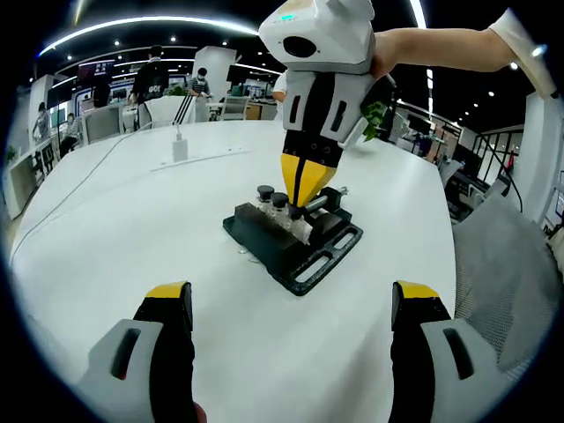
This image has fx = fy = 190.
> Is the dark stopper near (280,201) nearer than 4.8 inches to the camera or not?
No.
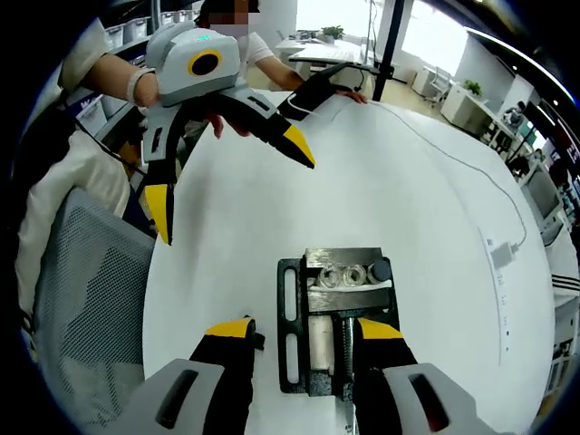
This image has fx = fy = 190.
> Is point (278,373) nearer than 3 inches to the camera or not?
No.
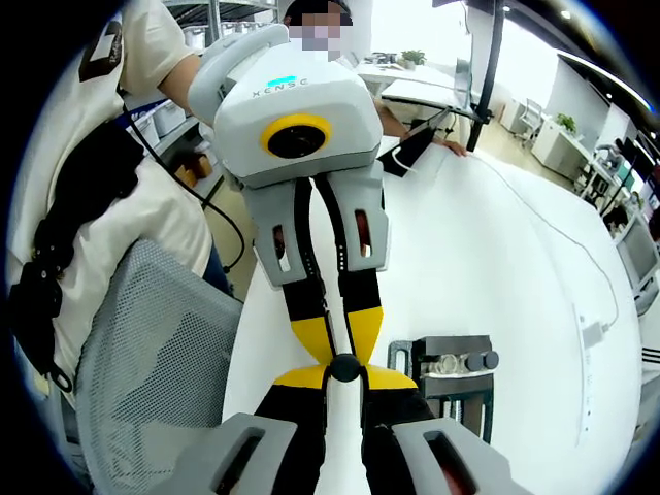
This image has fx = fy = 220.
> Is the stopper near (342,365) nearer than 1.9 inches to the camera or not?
No.
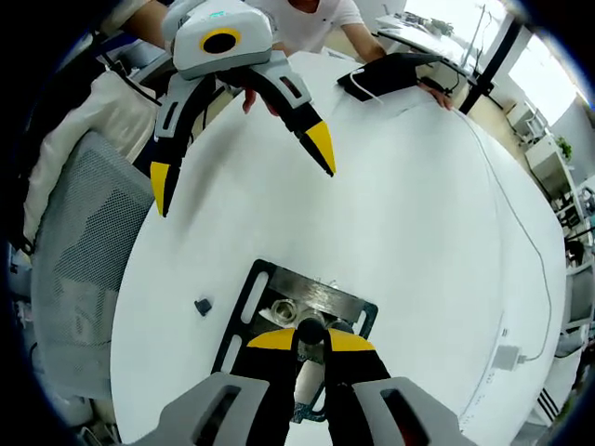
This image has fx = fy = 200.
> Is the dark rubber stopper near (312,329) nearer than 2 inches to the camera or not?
No.
